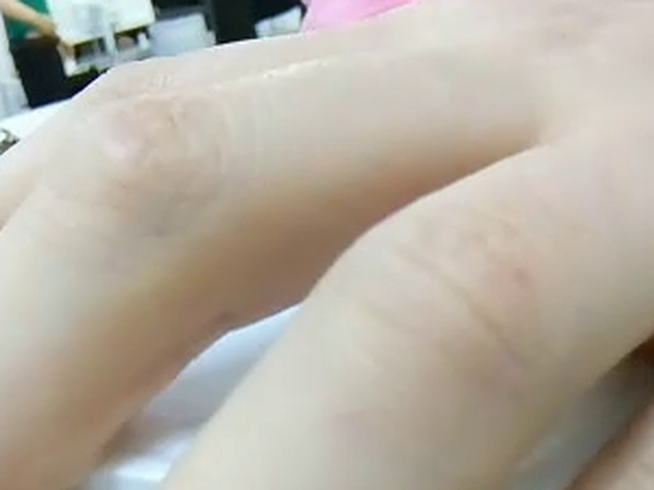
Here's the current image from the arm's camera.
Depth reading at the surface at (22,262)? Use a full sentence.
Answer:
The depth of the surface at (22,262) is 7.1cm.
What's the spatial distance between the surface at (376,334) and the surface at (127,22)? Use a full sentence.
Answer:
In the real scene, the surface at (376,334) and the surface at (127,22) are separated by 516.5cm, point to point.
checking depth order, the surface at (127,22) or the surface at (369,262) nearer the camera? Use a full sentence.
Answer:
Between the surface at (127,22) and the surface at (369,262), the lens is nearest to the surface at (369,262).
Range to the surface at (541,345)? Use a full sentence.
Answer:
Along the camera's viewing axis, the surface at (541,345) is 6.1cm out.
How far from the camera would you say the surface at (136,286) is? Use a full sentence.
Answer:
The camera sees the surface at (136,286) at a depth of 7.0cm.
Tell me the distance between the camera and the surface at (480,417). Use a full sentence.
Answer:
Along the camera's viewing axis, the surface at (480,417) is 6.0cm out.
